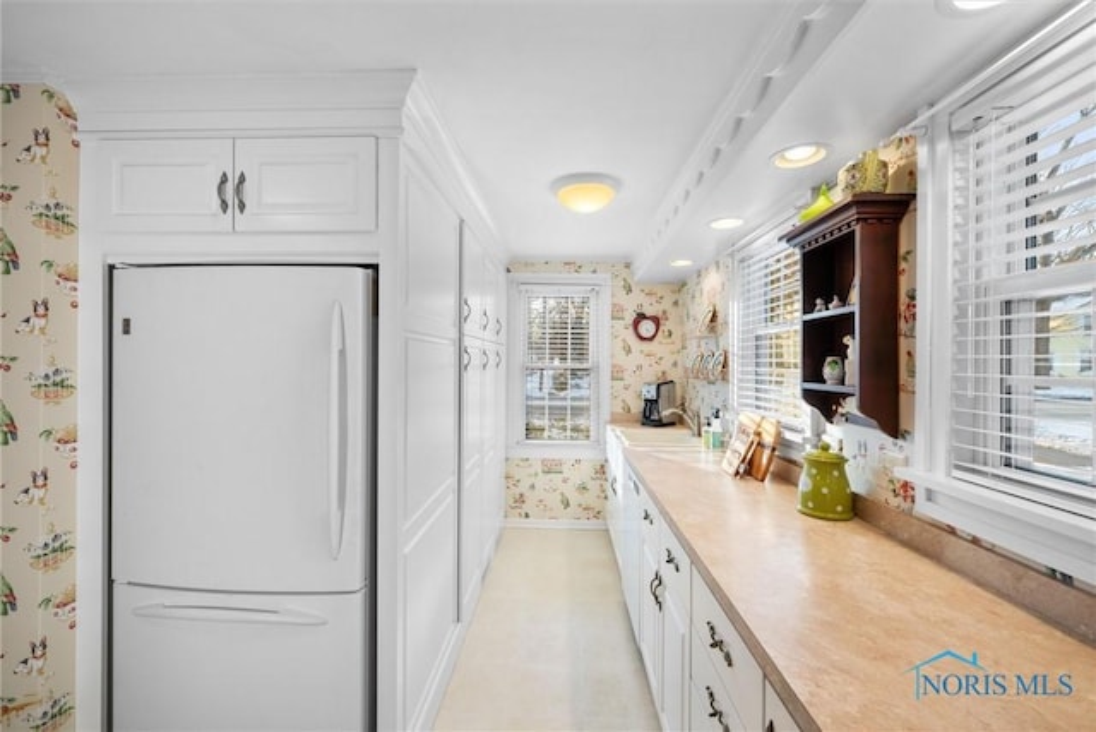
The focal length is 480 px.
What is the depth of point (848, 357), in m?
1.551
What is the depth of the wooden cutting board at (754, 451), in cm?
218.2
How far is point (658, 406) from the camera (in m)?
3.902
